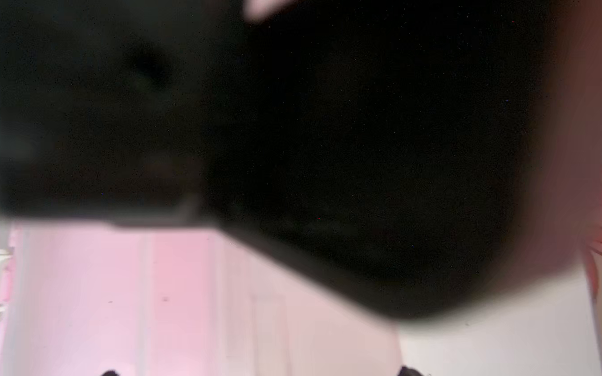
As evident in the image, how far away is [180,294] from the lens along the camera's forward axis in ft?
0.92

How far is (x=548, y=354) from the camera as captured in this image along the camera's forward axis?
36.7 cm

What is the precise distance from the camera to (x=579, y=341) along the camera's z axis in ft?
1.26

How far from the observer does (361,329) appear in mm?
320

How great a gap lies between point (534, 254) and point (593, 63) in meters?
0.02

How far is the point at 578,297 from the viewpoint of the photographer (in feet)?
1.33

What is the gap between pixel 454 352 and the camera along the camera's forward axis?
1.112 ft

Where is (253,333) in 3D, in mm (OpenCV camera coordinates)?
(-49, 138, 288)

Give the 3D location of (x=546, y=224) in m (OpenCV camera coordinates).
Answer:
(0.033, 0.005, 0.046)

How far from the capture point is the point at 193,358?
10.39 inches

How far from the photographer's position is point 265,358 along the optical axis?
283mm

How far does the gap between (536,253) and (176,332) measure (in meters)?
0.30

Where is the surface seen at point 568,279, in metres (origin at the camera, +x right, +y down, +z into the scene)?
(0.320, 0.107, 0.412)

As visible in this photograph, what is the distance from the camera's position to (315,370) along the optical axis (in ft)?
0.96
